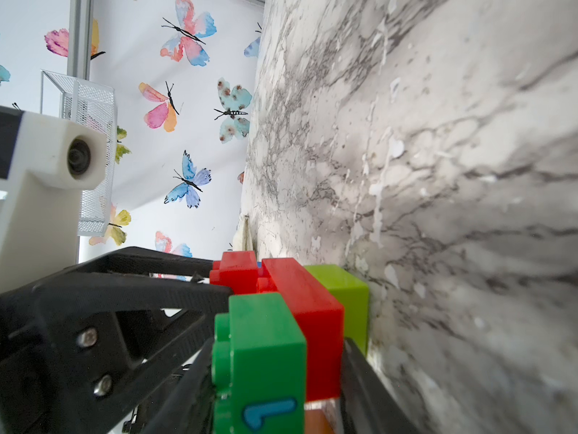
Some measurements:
**Question:** wrist view, how much up or down to line the jaws with the lime green brick at (345, 286)? Round it.
**Answer:** Up by 2 cm.

**Question:** Need to know: does aligning with the lime green brick at (345, 286) require a leftward move of the jaws? (Y/N)
**Answer:** N.

**Question:** What is the depth value of the lime green brick at (345, 286)? Round it.
**Answer:** 10 cm.

